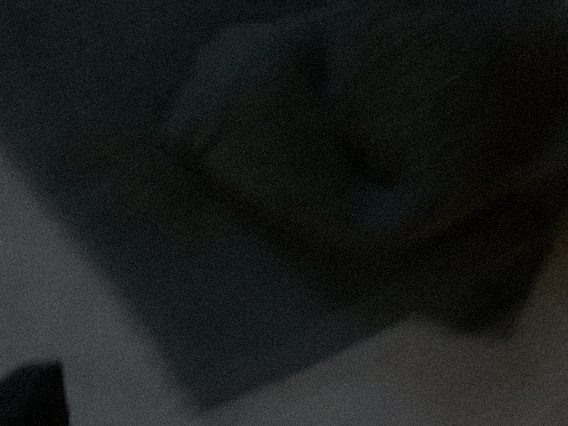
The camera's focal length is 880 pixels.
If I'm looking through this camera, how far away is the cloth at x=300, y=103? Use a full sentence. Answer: From where the picture was taken, the cloth at x=300, y=103 is about 249 mm away.
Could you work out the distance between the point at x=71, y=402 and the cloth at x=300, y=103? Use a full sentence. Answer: Measured point to point, the point at x=71, y=402 and the cloth at x=300, y=103 are 121 mm apart.
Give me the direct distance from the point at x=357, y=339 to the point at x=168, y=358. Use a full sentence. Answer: The distance of the point at x=357, y=339 from the point at x=168, y=358 is about 61 mm.
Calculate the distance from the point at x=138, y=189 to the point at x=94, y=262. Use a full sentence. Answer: The distance of the point at x=138, y=189 from the point at x=94, y=262 is about 28 mm.
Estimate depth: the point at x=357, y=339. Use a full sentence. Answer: The distance from the camera to the point at x=357, y=339 is 286 mm.
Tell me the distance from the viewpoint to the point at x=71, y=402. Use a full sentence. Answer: The camera is separated from the point at x=71, y=402 by 285 mm.
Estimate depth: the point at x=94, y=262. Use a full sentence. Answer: From the viewpoint of this photo, the point at x=94, y=262 is 279 mm away.
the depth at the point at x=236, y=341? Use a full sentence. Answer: The distance from the camera to the point at x=236, y=341 comes out to 282 mm.
